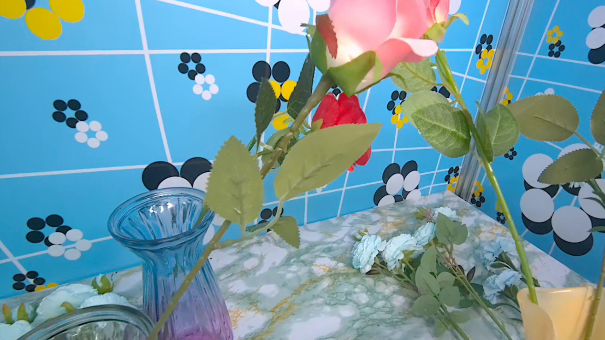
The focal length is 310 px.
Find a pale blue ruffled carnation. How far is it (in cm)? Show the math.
Location: (370, 244)
Edges: (355, 268), (377, 235)
Size in the image = √((377 - 355)² + (268 - 235)²) = 40 px
True size ≈ 7.2 cm
Distance from the camera = focal length · true size / size in the image = 310 · 7.2 / 40 = 55.8 cm
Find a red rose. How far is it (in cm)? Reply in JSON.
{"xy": [340, 110], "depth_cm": 30.5}
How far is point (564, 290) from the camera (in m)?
0.262
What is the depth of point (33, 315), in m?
0.445
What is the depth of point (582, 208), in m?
0.678
